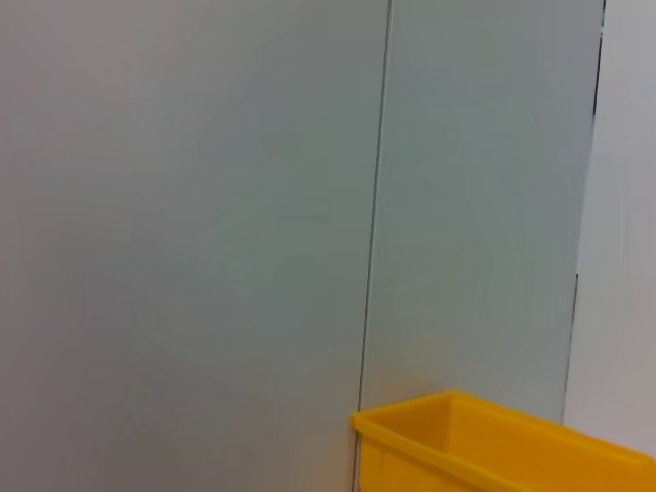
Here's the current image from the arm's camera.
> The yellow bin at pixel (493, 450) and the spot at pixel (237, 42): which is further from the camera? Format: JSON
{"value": "yellow bin at pixel (493, 450)"}
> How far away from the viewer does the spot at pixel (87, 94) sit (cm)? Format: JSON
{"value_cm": 33.0}
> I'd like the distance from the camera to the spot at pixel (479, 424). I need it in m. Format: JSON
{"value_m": 0.569}
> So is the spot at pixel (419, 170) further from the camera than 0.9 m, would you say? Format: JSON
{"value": false}
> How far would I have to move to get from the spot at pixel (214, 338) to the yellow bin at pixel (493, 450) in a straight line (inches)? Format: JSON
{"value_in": 11.6}
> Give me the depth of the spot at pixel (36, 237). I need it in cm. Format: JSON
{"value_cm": 32.1}
